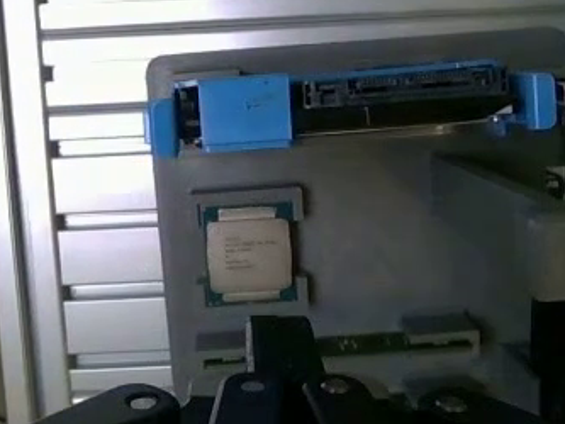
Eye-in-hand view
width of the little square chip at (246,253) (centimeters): 4.1
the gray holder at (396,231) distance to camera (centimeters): 34.6
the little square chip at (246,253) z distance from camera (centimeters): 33.2
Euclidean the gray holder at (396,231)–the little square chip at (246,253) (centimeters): 8.0
